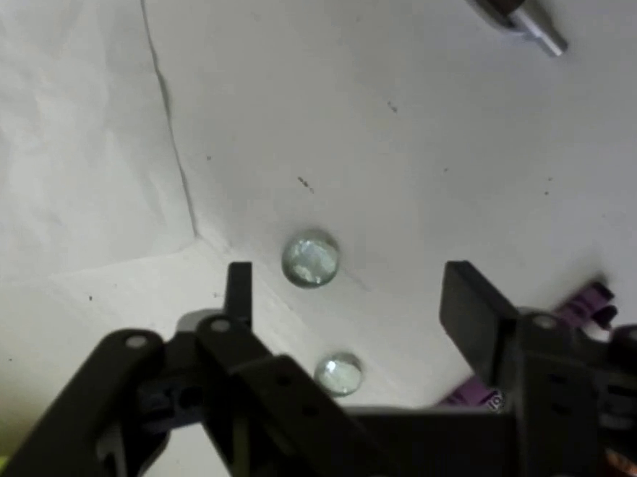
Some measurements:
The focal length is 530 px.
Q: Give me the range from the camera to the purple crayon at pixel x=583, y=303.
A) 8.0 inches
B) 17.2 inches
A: A)
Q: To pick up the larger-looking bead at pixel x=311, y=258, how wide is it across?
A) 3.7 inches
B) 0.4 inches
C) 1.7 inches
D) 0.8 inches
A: D)
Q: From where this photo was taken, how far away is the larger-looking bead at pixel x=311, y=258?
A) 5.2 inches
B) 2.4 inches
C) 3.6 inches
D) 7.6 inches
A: D)
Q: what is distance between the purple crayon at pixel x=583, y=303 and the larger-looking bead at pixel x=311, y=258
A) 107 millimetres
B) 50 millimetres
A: A)
